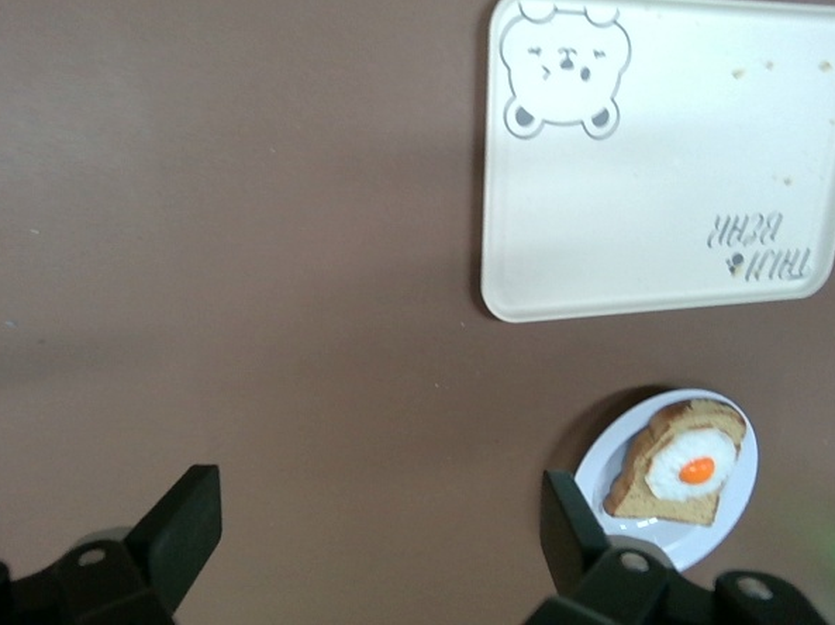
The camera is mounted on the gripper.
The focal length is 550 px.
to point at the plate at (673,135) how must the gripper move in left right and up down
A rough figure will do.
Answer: Right by 24 centimetres / up by 17 centimetres.
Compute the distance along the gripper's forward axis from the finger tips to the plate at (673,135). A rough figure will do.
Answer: 33 centimetres.
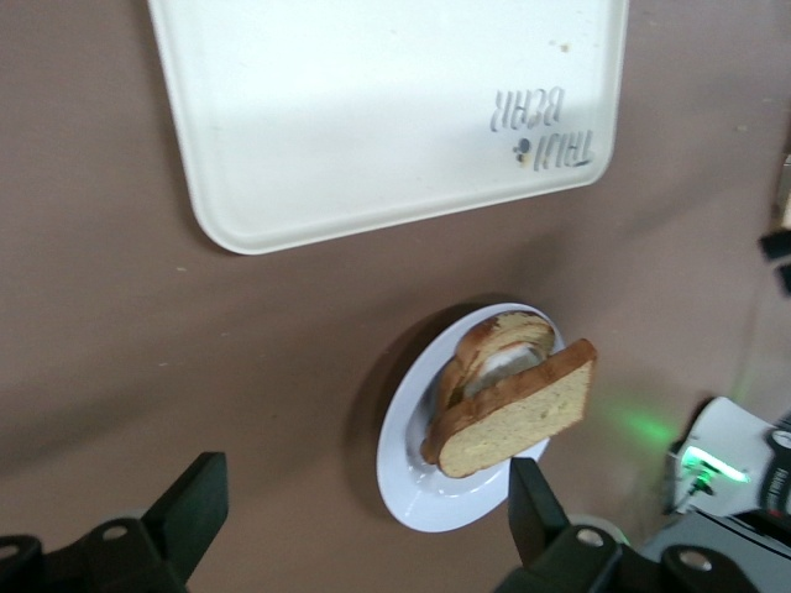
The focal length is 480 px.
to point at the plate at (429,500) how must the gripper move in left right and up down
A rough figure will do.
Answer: Right by 4 centimetres / down by 14 centimetres.
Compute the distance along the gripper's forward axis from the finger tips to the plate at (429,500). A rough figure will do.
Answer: 25 centimetres.
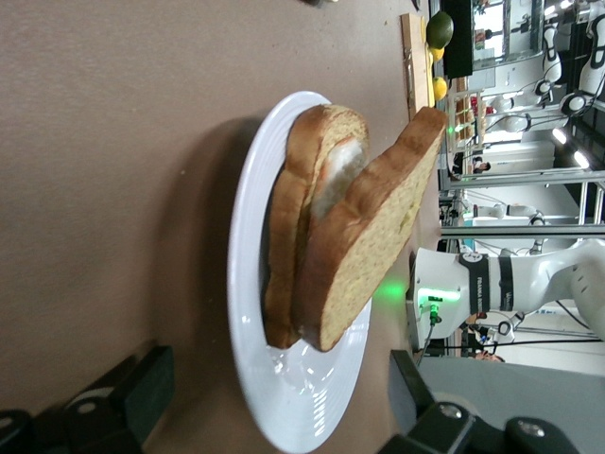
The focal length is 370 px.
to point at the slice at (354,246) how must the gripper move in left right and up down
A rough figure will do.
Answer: Right by 3 centimetres / up by 5 centimetres.
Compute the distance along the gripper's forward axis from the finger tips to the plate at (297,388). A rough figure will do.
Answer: 5 centimetres.
